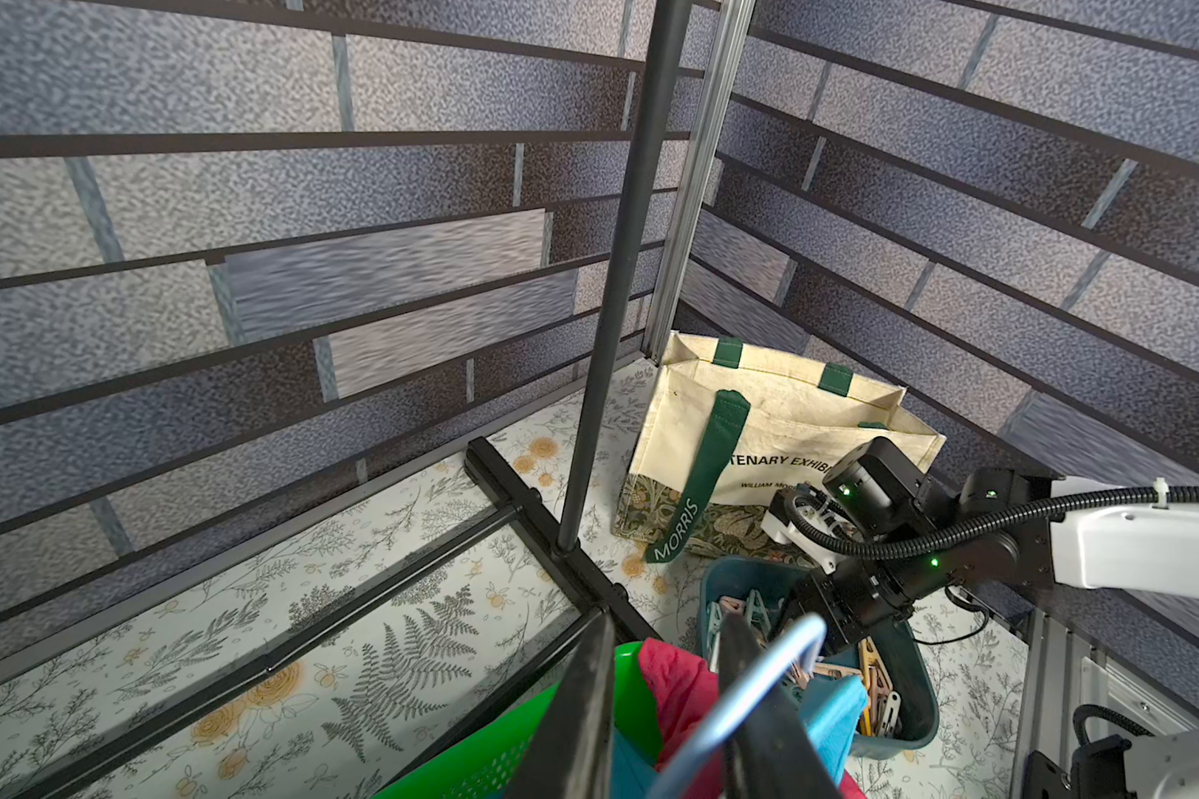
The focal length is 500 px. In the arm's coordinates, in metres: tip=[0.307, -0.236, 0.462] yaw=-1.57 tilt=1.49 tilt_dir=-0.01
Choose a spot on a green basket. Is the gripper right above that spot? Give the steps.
Green basket: at (472, 769)
Where the gripper would land: below the picture
Gap right in the picture ≈ -0.068 m
Gap up in the picture ≈ 0.102 m
Picture right, in the arm's axes = (cos(yaw), sin(yaw)) = (cos(-1.57), sin(-1.57)) = (0.001, -1.000)
Picture up, in the arm's axes = (-sin(yaw), cos(yaw)) = (1.000, 0.001)
Move = gap right · picture right + gap up · picture up = -0.068 · (0.001, -1.000) + 0.102 · (1.000, 0.001) = (0.102, 0.068) m
Goal = tip + move = (0.307, -0.236) + (0.102, 0.068) = (0.409, -0.168) m
Distance to move = √(0.102² + 0.068²) = 0.123 m
Lined up (within 0.02 m)? 0.123 ≥ 0.02, so no
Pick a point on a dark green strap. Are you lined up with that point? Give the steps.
Dark green strap: at (729, 413)
Where the gripper would land: below the picture
Gap right in the picture ≈ 0.117 m
Gap up in the picture ≈ 0.370 m
Picture right, in the arm's axes = (cos(yaw), sin(yaw)) = (cos(-1.57), sin(-1.57)) = (0.001, -1.000)
Picture up, in the arm's axes = (-sin(yaw), cos(yaw)) = (1.000, 0.001)
Move = gap right · picture right + gap up · picture up = 0.117 · (0.001, -1.000) + 0.370 · (1.000, 0.001) = (0.370, -0.117) m
Goal = tip + move = (0.307, -0.236) + (0.370, -0.117) = (0.677, -0.353) m
Distance to move = √(0.370² + (-0.117)²) = 0.388 m
Lined up (within 0.02 m)? 0.388 ≥ 0.02, so no
